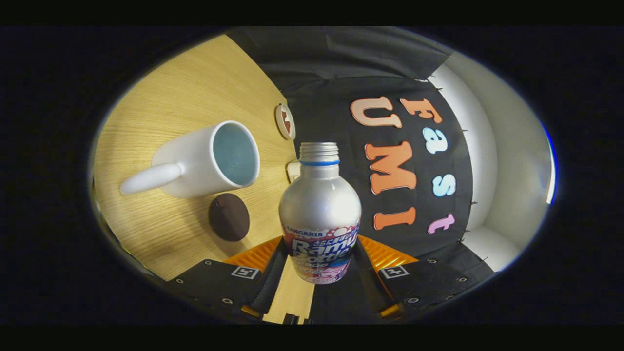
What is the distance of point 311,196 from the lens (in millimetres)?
106

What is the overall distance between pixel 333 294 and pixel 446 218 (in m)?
0.952

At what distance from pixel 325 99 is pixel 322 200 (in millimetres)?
892

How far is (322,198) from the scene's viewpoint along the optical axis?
0.105 meters

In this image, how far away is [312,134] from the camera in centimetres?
80.8

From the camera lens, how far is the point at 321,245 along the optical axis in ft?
0.355

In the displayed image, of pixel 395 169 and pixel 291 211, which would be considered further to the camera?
pixel 395 169

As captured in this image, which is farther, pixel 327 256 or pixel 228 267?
pixel 327 256

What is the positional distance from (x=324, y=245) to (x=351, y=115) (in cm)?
84.0

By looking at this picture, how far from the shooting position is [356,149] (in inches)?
30.73

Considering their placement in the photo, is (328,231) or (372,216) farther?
(372,216)

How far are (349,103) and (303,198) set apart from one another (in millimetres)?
874

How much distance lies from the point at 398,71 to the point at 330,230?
3.934 ft

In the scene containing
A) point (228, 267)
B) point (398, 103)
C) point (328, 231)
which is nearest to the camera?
point (228, 267)

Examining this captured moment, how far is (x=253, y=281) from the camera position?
2.46 inches

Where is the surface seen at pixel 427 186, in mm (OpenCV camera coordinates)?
(630, 57, 730)

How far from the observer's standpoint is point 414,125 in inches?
29.31

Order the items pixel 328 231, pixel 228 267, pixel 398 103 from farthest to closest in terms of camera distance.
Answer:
pixel 398 103 > pixel 328 231 > pixel 228 267

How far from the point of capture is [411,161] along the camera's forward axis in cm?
74.2

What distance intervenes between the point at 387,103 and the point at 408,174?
0.490m

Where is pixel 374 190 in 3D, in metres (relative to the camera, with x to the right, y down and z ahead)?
(0.298, 0.075, 0.768)

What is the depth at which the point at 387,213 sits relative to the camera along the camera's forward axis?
0.759m

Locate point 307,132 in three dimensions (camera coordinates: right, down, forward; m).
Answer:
(-0.047, -0.279, 0.811)
